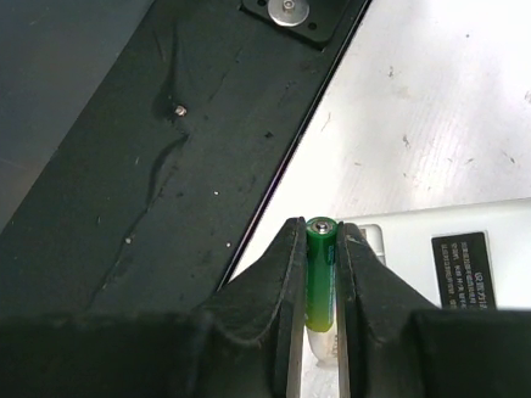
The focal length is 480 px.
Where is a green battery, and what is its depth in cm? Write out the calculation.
Pixel: (323, 229)
Opposite edges: (320, 331), (322, 218)
Span in pixels = sqrt((322 - 320)^2 + (331 - 218)^2) = 113 px
True span: about 3.4 cm
Distance from the camera = focal length * true span / span in pixels = 480 * 3.4 / 113 = 14.4 cm
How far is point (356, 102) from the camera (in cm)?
33.9
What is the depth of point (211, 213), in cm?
30.7
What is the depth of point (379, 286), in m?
0.09
